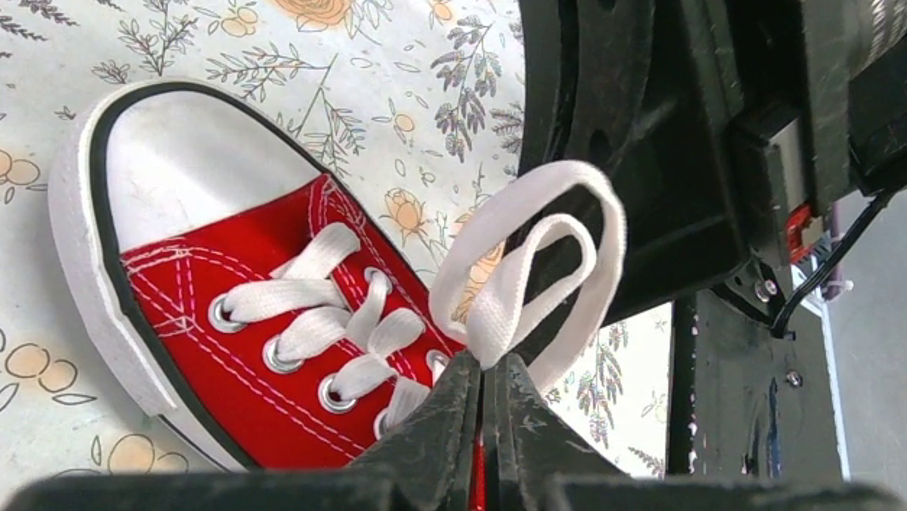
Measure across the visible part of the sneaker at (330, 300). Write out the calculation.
Actual span ≈ 13.4 cm
Edge pixels: (56, 243), (580, 352)
Span in pixels = sqrt((580 - 56)^2 + (352 - 243)^2) = 535 px
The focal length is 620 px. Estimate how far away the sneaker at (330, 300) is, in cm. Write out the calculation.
Distance from the camera = focal length * actual span / span in pixels = 620 * 13.4 / 535 = 15.5 cm
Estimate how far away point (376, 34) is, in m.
0.292
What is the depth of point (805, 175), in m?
0.149
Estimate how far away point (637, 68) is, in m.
0.120
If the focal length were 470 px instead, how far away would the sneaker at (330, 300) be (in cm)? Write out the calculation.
Distance from the camera = focal length * actual span / span in pixels = 470 * 13.4 / 535 = 11.8 cm
